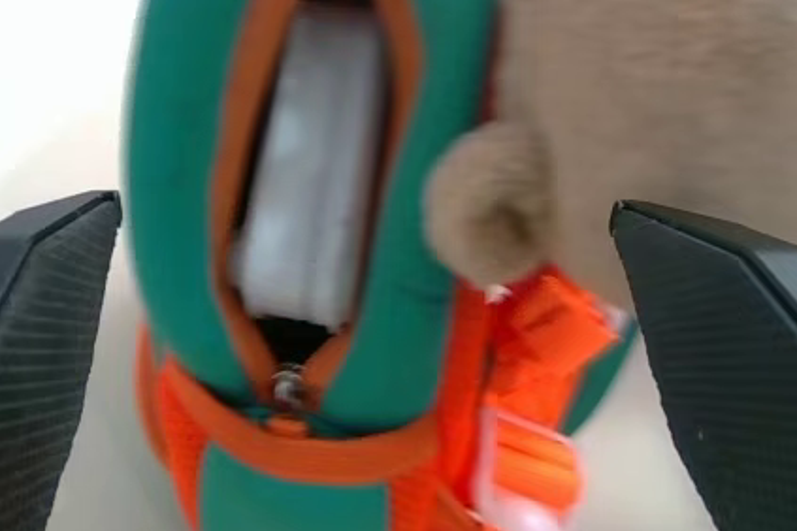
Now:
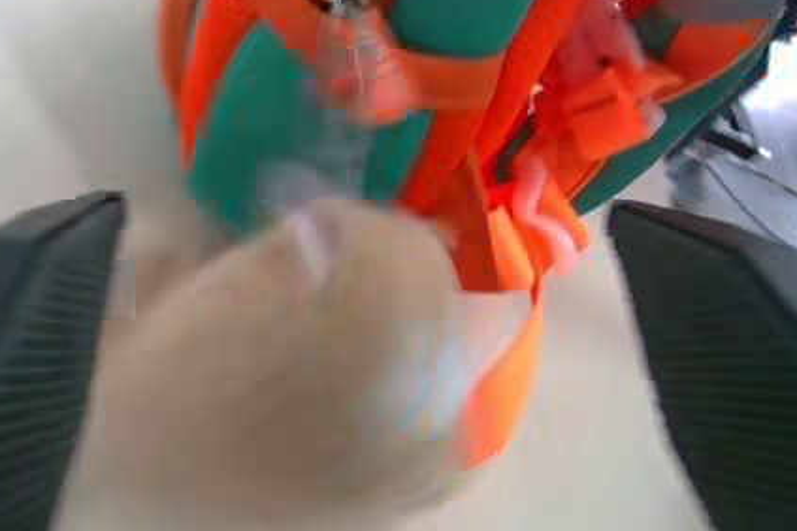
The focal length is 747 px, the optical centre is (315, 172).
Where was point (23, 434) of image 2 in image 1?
on the gripper
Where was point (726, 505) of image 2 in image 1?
on the gripper
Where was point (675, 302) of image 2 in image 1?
on the gripper
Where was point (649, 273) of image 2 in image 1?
on the gripper
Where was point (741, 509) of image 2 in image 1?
on the gripper
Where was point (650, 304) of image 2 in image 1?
on the gripper
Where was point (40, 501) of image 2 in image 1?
on the gripper
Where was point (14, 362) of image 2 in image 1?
on the gripper
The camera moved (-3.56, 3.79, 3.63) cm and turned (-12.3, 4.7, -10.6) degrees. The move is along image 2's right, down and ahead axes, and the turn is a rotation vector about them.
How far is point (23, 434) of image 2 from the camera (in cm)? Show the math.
Same point in image 1: it moves with the camera, so can't triangulate
Depth ~ 6.7 cm
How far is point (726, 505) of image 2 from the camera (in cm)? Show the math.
Same point in image 1: it moves with the camera, so can't triangulate
Depth ~ 7.6 cm
